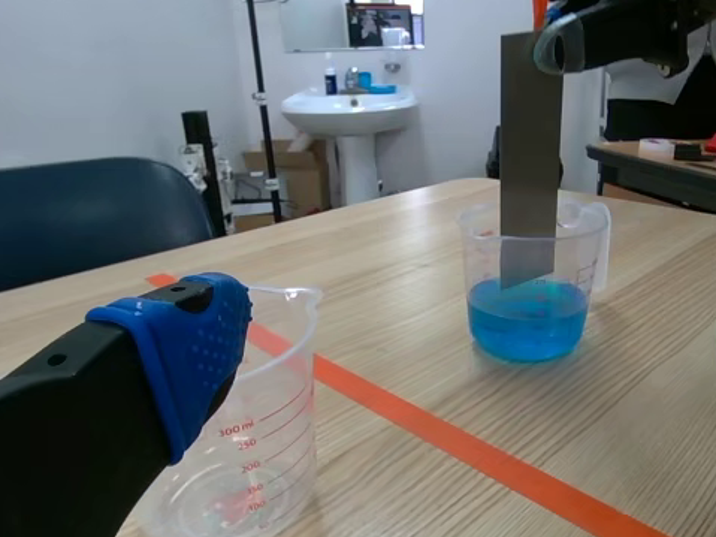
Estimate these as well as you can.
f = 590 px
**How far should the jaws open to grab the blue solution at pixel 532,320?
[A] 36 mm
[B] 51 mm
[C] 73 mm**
C

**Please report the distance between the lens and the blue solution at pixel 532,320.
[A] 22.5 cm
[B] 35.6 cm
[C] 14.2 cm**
B

